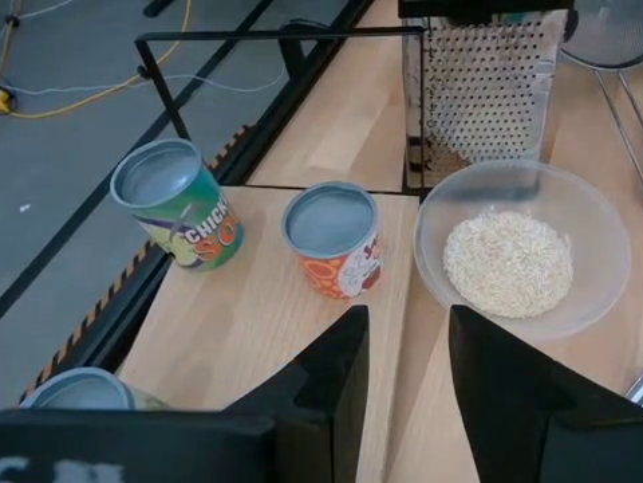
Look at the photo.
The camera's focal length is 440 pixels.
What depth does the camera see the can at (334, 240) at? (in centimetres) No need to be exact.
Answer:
29 centimetres
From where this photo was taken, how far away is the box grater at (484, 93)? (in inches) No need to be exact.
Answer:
13 inches
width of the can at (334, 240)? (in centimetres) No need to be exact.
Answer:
6 centimetres
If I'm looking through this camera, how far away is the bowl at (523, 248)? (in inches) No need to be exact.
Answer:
14 inches
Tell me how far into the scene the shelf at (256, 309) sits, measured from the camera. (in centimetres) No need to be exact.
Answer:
33 centimetres
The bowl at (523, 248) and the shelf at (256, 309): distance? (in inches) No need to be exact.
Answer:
9 inches
